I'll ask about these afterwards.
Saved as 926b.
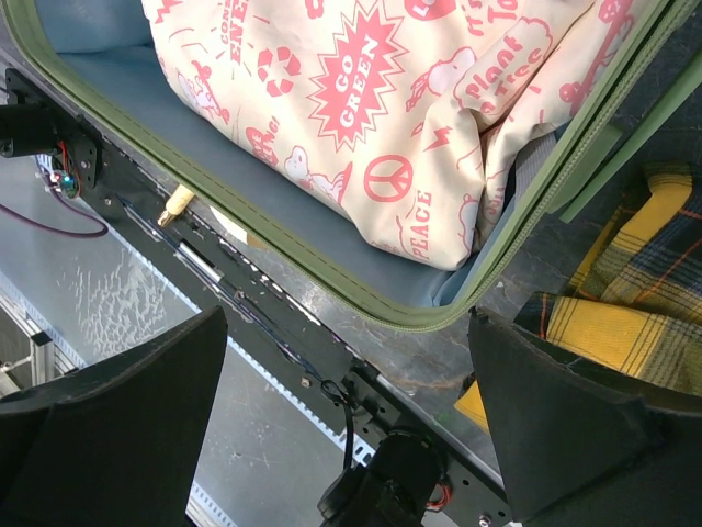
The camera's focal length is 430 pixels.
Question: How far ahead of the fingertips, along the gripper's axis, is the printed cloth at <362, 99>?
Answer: 14.8 centimetres

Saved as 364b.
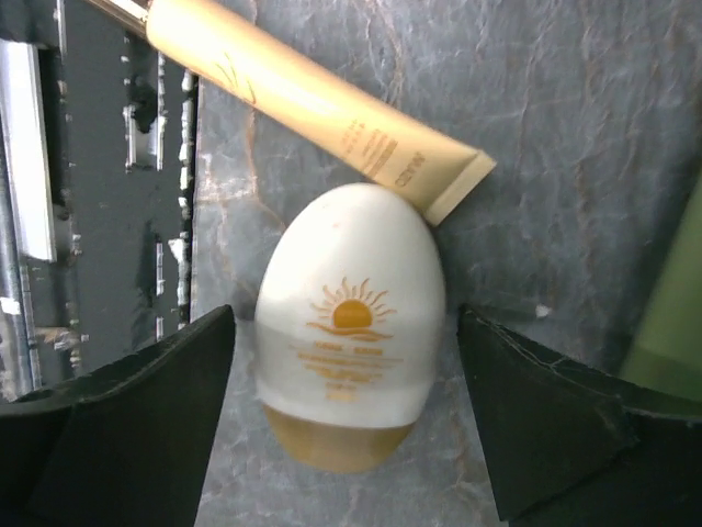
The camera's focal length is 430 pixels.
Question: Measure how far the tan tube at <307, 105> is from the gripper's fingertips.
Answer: 7.0 centimetres

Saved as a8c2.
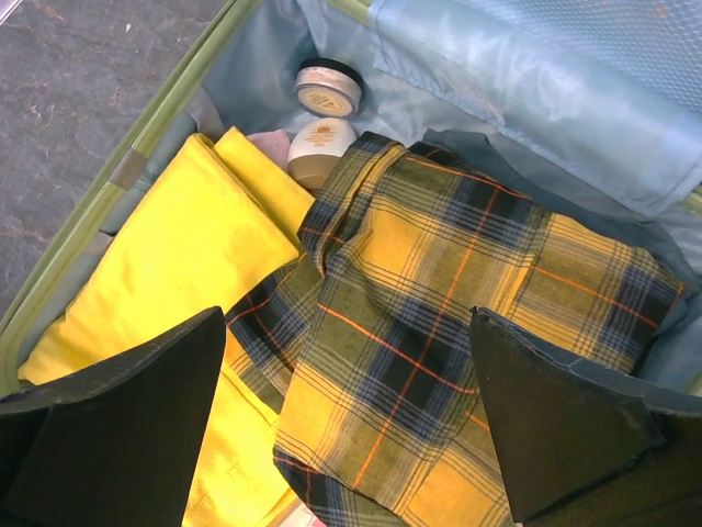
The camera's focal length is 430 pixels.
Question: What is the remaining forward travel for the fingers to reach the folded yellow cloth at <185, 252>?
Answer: 14.7 centimetres

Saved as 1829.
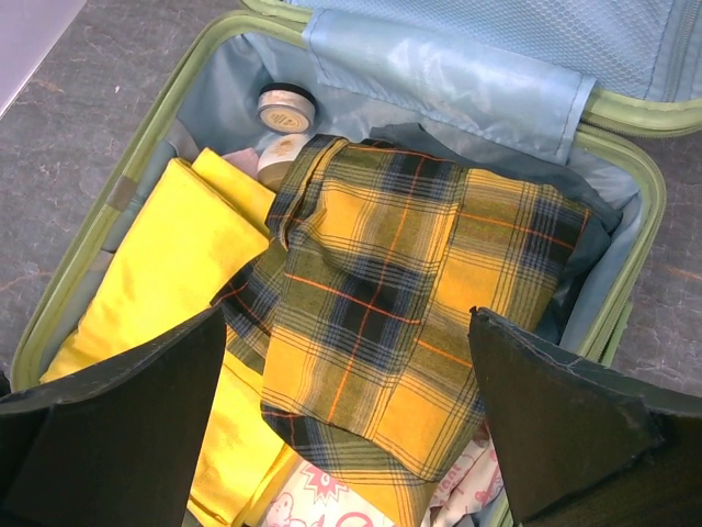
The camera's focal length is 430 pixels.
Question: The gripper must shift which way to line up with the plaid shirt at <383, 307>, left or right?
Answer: right

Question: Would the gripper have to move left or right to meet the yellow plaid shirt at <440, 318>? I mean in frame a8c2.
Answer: right

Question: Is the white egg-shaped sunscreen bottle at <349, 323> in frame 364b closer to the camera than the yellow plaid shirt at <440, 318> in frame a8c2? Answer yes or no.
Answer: yes

